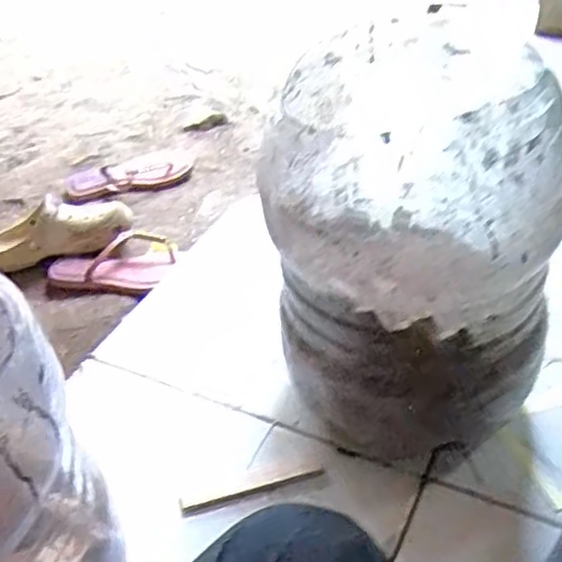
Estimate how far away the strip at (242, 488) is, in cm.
61.6
